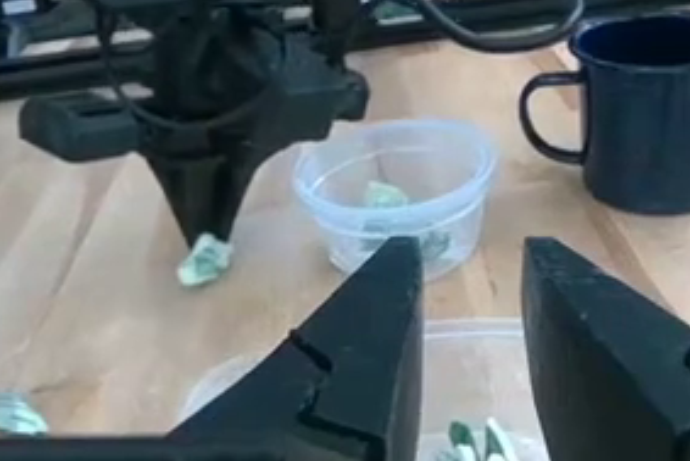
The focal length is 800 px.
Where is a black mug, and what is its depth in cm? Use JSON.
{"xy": [642, 135], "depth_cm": 42.0}
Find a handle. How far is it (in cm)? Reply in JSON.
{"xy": [554, 79], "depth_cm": 45.7}
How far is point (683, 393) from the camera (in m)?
0.065
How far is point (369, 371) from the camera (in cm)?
6.9
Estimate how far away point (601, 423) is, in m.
0.077
